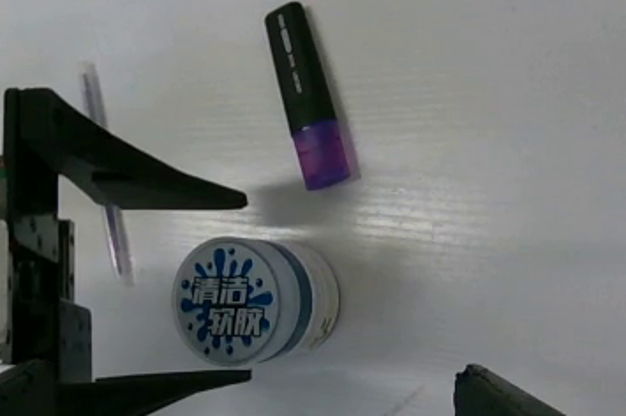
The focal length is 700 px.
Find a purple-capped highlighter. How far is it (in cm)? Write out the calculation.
Pixel: (311, 117)
Opposite edges: (282, 7), (330, 183)
Span in pixels = √((330 - 282)² + (183 - 7)²) = 182 px
True span ≈ 10.5 cm
Distance = focal length × true span / span in pixels = 700 × 10.5 / 182 = 40.4 cm
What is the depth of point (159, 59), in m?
0.44
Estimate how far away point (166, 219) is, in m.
0.44
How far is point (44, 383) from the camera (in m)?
0.15
